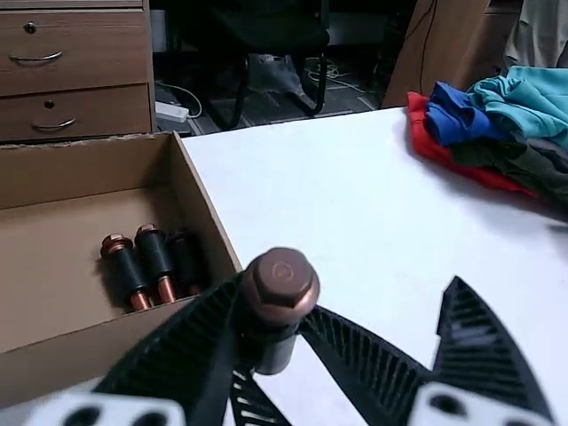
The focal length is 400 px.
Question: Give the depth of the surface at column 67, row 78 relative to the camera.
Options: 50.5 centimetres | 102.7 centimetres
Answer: 102.7 centimetres

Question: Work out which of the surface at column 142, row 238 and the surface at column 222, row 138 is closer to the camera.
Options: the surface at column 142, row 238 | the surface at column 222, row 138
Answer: the surface at column 142, row 238

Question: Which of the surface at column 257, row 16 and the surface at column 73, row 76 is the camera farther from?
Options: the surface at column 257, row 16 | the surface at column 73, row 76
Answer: the surface at column 257, row 16

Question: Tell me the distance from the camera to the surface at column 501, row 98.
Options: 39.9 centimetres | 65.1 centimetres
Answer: 39.9 centimetres

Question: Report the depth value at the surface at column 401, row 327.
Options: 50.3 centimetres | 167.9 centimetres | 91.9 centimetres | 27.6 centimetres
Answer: 27.6 centimetres

